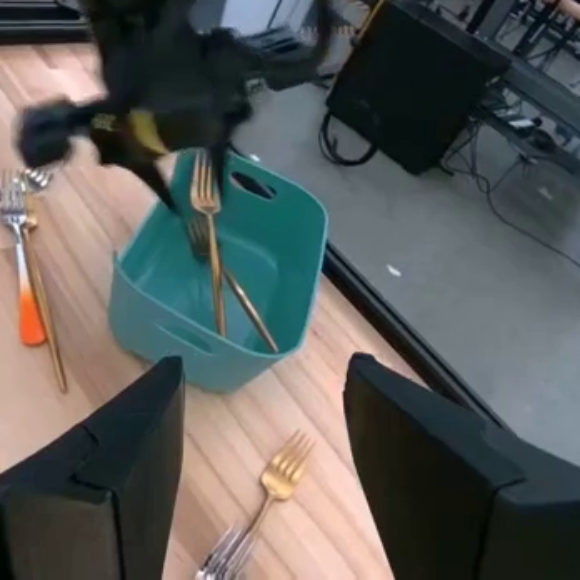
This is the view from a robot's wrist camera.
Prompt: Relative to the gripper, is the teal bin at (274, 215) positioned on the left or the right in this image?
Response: right

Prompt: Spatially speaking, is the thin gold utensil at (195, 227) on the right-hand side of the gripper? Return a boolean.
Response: false

